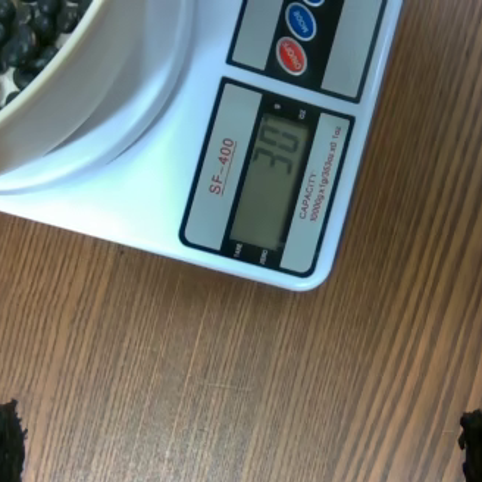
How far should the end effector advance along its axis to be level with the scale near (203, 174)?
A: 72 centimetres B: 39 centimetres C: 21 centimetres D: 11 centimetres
D: 11 centimetres
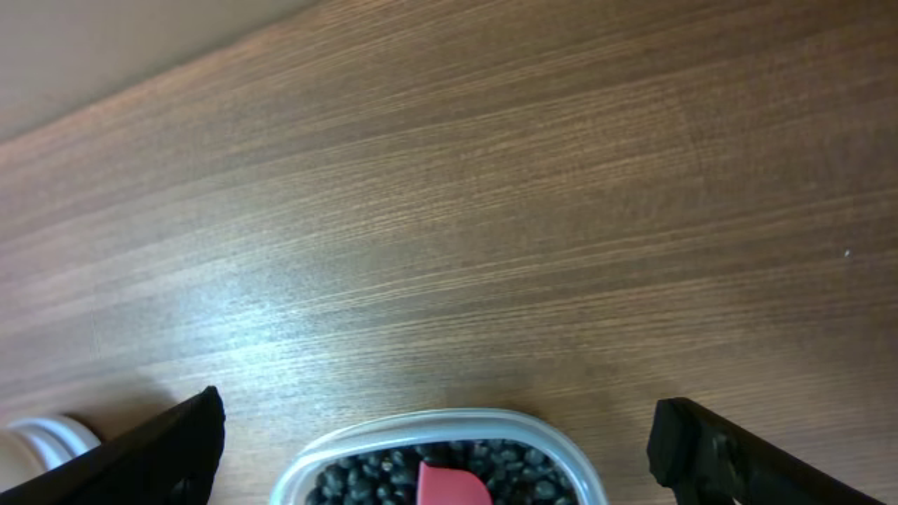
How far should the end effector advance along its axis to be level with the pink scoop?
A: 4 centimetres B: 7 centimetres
B: 7 centimetres
